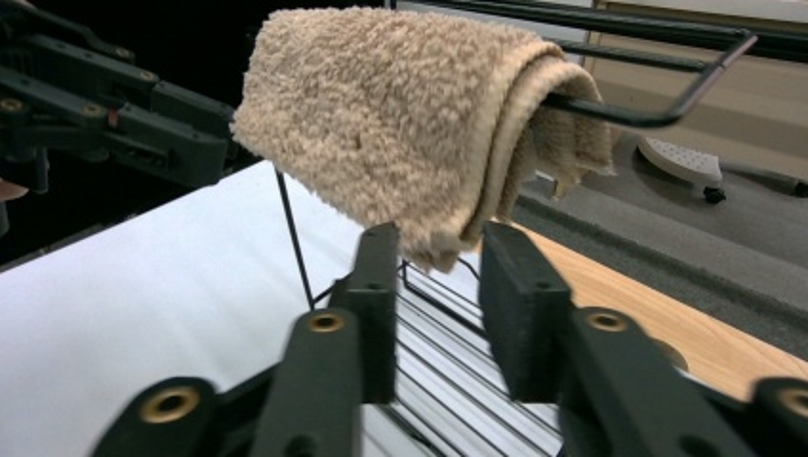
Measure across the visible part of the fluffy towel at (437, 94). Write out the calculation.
Actual size ≈ 7.5 cm
Edge pixels: (353, 218), (486, 23)
Size in pixels = √((486 − 353)² + (218 − 23)²) = 236 px
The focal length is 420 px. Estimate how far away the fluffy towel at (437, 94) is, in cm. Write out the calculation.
Depth = focal length × actual size ÷ size in pixels = 420 × 7.5 ÷ 236 = 13.3 cm
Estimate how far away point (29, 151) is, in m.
0.16
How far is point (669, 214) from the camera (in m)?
1.48
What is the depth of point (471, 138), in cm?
11.8
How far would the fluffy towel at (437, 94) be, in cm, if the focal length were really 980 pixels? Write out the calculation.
Depth = focal length × actual size ÷ size in pixels = 980 × 7.5 ÷ 236 = 31.1 cm
